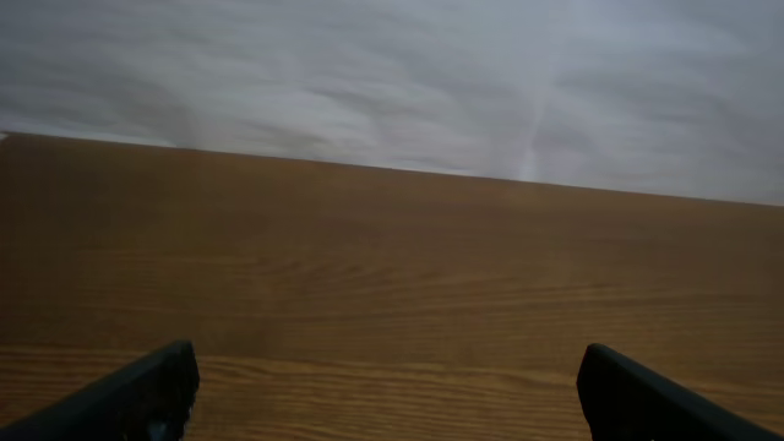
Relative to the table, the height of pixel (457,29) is 210 mm.
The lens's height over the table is 254 mm.
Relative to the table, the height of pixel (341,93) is 107 mm.
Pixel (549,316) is 0 mm above the table.
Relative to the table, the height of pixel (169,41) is 154 mm.
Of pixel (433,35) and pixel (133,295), pixel (433,35) is higher.
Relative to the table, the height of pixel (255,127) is 43 mm.
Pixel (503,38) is 207 mm above the table.
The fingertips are 174 mm off the table.
